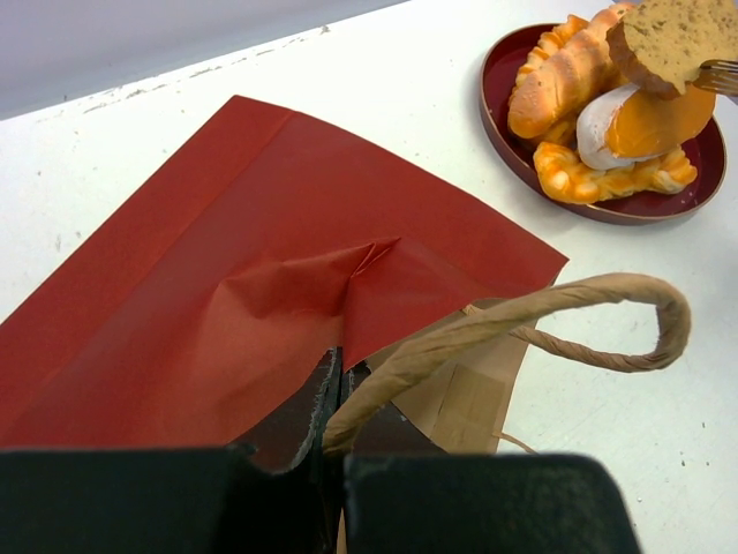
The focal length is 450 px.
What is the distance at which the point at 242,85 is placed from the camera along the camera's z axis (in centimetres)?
47.7

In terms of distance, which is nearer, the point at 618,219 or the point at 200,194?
the point at 200,194

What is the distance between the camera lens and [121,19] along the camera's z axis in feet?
1.420

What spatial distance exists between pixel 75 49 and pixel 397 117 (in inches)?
12.75

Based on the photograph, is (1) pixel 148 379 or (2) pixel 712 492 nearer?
(1) pixel 148 379

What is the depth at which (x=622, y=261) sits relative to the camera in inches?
17.91

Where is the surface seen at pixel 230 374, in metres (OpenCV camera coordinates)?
(-0.084, 0.054, 0.259)

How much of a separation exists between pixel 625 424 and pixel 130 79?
0.582 m

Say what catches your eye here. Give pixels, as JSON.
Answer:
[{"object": "tan loop handle", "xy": [577, 300]}]

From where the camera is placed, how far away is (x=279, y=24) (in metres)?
0.530

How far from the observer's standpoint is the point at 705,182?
0.509 m

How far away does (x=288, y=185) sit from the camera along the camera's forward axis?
350 mm

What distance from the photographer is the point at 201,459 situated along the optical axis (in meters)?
0.033

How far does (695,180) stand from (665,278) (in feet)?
0.497

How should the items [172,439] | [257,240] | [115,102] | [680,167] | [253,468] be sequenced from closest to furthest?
[253,468], [172,439], [257,240], [115,102], [680,167]

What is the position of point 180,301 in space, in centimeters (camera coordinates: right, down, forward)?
(-12.9, 1.4, 29.4)

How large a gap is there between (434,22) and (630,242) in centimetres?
36.7

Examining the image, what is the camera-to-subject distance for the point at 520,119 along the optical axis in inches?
17.49
